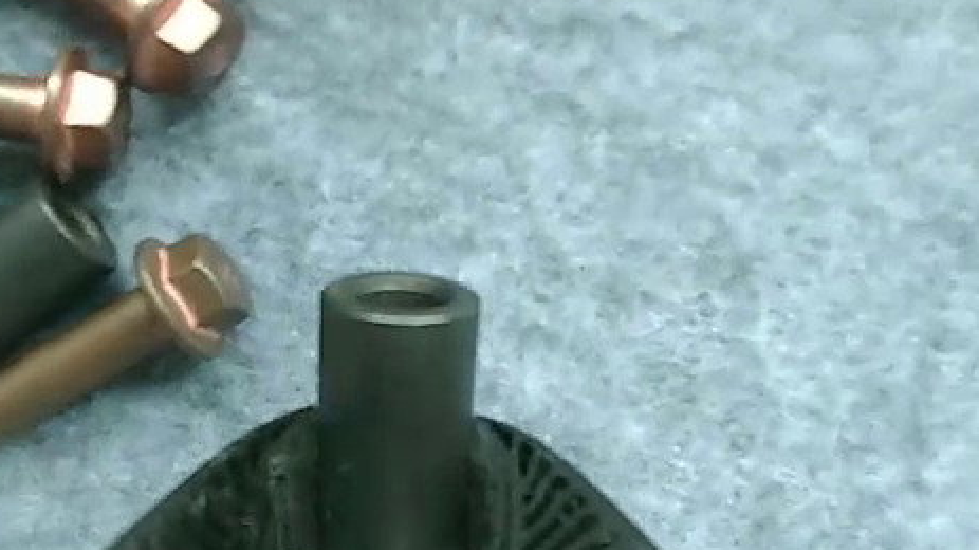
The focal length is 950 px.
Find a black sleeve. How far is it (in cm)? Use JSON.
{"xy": [398, 386], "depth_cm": 10.5}
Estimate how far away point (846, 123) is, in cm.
15.2
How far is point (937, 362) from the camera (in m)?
0.15
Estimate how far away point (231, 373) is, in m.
0.15
